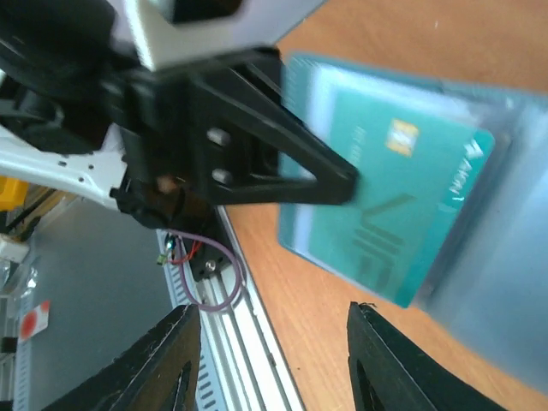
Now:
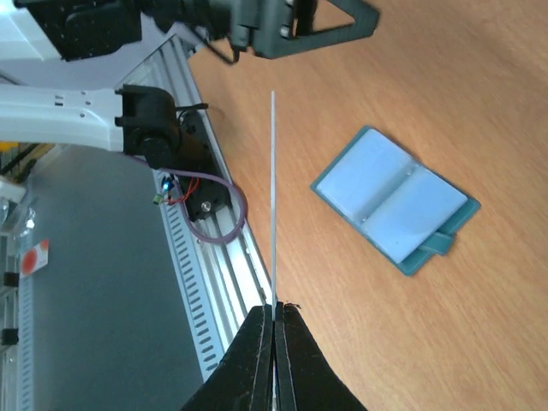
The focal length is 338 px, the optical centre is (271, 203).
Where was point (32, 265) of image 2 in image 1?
[32, 329]
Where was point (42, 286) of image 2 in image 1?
[41, 352]
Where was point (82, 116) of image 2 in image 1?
[81, 180]
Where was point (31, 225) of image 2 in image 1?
[32, 285]
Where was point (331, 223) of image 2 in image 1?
[341, 282]
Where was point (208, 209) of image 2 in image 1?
[213, 268]
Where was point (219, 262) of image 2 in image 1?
[225, 325]
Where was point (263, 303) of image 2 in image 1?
[273, 371]
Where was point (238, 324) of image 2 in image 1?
[247, 396]
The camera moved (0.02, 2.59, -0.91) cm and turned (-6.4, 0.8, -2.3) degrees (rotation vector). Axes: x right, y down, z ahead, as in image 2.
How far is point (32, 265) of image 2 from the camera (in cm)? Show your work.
Same point in image 1: (32, 329)
Lens distortion: small
Corrected for the turn = (32, 329) rotated by (6.4, -0.8, 2.3) degrees = (29, 279)
Disparity in y = 279 − 265 = 14 px
Pixels from centre = 279 − 203 = 76 px
Depth = (focal length × move down − pixels from centre × move ahead) ÷ disparity = (338 × 2.59 − 76 × (-0.91)) ÷ 14 = (875.42 − (-69.16)) ÷ 14 = 944.58 ÷ 14 = 67.5 cm
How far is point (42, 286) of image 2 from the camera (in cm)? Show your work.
Same point in image 1: (41, 352)
Lens distortion: small
Corrected for the turn = (41, 352) rotated by (6.4, -0.8, 2.3) degrees = (39, 301)
Disparity in y = 301 − 286 = 15 px
Pixels from centre = 301 − 203 = 98 px
Depth = (focal length × move down − pixels from centre × move ahead) ÷ disparity = (338 × 2.59 − 98 × (-0.91)) ÷ 15 = (875.42 − (-89.18)) ÷ 15 = 964.6 ÷ 15 = 64.3 cm
